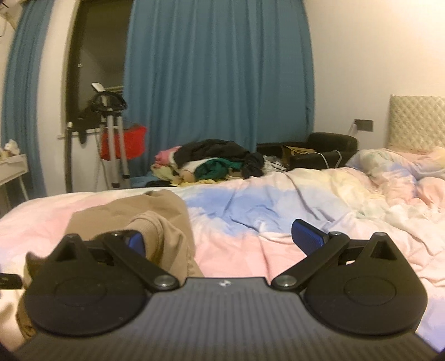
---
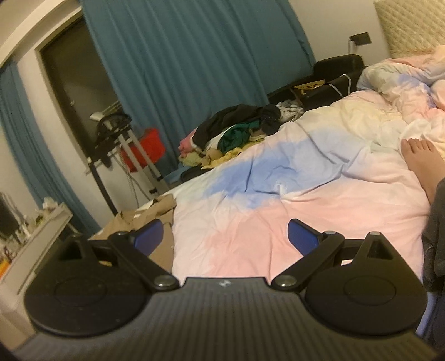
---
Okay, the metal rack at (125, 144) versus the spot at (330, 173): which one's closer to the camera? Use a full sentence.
Out of the metal rack at (125, 144) and the spot at (330, 173), closest to the camera is the spot at (330, 173).
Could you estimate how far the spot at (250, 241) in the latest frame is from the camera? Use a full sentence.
The spot at (250, 241) in the latest frame lies at roughly 1.2 feet from the camera.
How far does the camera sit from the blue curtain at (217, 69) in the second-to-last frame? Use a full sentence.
Relative to the camera, the blue curtain at (217, 69) in the second-to-last frame sits at a depth of 5.1 feet.
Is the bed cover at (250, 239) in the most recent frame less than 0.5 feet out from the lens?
No.
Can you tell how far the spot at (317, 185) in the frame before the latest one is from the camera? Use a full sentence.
Looking through the camera, the spot at (317, 185) in the frame before the latest one is about 1.9 feet away.
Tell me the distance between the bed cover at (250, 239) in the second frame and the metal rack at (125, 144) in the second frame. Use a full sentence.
From the bed cover at (250, 239) in the second frame to the metal rack at (125, 144) in the second frame it is 3.2 feet.
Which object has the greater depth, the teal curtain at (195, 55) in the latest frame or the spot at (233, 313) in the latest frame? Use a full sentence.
When the teal curtain at (195, 55) in the latest frame and the spot at (233, 313) in the latest frame are compared by camera distance, the farther is the teal curtain at (195, 55) in the latest frame.
